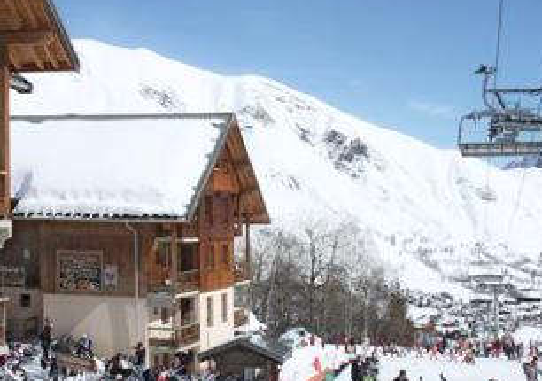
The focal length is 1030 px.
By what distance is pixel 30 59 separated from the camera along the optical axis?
2461 centimetres

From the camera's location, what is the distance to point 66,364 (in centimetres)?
3466

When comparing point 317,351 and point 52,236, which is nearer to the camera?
point 52,236

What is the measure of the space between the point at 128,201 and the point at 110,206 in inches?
28.0

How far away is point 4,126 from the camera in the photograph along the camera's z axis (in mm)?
22162

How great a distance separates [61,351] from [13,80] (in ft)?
47.4

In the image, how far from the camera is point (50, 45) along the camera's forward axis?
77.3 feet

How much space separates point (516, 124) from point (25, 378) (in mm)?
21700

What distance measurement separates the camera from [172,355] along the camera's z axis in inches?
1628

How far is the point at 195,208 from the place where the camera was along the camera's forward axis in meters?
39.3

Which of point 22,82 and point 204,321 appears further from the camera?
point 204,321

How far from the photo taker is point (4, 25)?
23.4 metres

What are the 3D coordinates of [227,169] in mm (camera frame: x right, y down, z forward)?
(-1993, -977, 47148)

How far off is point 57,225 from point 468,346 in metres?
45.9

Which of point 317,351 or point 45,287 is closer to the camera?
point 45,287

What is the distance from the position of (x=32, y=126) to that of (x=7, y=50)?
22.5 metres

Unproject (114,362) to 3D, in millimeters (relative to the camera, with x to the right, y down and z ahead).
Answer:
(-5257, 5748, 34647)

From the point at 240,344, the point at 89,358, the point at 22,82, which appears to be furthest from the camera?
the point at 240,344

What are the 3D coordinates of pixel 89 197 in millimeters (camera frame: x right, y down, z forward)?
(-7053, 274, 39884)

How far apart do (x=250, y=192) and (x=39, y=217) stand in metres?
13.8

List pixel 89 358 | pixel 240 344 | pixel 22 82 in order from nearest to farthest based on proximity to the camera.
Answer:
1. pixel 22 82
2. pixel 89 358
3. pixel 240 344

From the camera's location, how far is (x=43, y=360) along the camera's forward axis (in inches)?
1340

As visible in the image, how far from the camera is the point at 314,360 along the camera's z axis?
4679cm
